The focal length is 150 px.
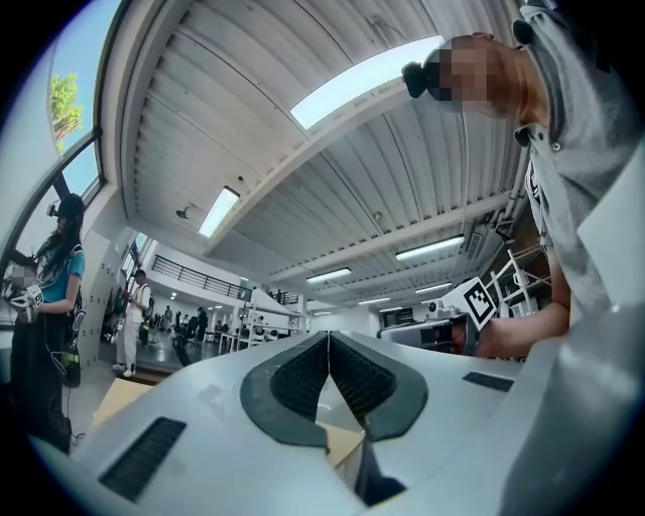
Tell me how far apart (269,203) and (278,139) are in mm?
918

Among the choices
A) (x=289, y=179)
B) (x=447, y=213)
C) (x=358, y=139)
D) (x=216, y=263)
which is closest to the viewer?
(x=358, y=139)

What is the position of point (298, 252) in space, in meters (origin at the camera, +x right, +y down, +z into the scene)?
(-0.588, -0.110, 3.225)

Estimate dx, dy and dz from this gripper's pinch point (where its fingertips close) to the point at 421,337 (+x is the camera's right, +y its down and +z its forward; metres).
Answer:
(0.122, 0.055, 0.064)

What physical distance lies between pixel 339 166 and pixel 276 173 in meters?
0.691

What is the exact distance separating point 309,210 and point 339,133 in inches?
46.48

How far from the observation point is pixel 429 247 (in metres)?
2.302

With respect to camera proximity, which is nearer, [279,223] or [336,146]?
[336,146]

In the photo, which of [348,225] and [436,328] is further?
[348,225]

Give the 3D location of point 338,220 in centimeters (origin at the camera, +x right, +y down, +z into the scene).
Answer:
(18.5, -58.7, 234.0)

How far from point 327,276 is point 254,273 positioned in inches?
81.50

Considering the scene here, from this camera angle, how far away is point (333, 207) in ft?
6.881

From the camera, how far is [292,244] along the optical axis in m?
2.951

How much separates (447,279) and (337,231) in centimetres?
396.7

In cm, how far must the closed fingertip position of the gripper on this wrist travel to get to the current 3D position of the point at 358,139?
172.5

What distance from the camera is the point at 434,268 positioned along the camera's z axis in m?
3.533

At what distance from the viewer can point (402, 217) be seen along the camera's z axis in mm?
2215

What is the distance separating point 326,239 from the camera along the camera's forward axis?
2786 millimetres

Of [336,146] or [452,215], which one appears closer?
[336,146]

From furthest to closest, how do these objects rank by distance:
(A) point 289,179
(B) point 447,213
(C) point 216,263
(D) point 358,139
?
1. (C) point 216,263
2. (B) point 447,213
3. (A) point 289,179
4. (D) point 358,139

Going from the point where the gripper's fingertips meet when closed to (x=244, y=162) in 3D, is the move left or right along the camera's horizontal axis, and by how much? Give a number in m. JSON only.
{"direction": "left", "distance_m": 0.937}

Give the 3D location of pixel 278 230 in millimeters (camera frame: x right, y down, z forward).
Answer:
(-828, -476, 2561)

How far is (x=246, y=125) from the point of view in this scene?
1.089 meters

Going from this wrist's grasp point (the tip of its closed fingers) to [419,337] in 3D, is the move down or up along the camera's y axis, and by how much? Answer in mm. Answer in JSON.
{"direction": "down", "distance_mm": 55}

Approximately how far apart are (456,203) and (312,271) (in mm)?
3252

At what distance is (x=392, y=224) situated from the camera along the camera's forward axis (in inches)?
93.37

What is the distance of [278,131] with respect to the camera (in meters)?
1.187
